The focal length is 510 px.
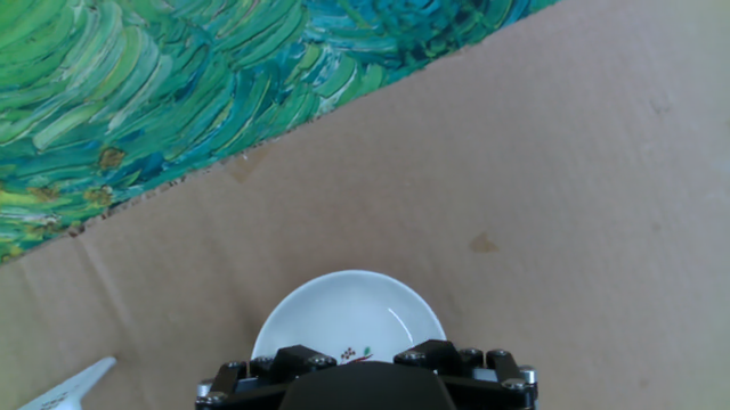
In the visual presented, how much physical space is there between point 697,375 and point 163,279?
1.088 feet

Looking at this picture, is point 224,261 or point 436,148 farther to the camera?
point 436,148

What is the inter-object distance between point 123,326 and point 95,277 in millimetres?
30

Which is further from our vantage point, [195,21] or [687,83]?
[687,83]

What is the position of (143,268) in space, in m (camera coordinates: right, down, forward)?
(-0.120, 0.034, 0.268)

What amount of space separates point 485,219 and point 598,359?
112mm

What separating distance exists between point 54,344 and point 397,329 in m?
0.18

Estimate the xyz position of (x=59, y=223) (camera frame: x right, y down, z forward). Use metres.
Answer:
(-0.162, 0.010, 0.265)

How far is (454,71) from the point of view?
0.982 feet

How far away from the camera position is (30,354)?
10.16 inches

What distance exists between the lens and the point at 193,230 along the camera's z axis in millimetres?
272

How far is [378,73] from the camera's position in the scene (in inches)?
11.55

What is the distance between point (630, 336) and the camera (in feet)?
1.02

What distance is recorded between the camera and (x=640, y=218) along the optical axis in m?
0.31

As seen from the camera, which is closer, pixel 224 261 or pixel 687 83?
pixel 224 261

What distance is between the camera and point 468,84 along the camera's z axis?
30.0 cm

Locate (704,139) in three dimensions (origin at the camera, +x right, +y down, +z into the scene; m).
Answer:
(0.217, -0.042, 0.322)

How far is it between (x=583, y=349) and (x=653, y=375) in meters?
0.05

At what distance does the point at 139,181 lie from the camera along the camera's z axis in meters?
0.27

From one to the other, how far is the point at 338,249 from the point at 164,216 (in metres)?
0.10

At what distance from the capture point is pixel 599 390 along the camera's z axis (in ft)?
1.00
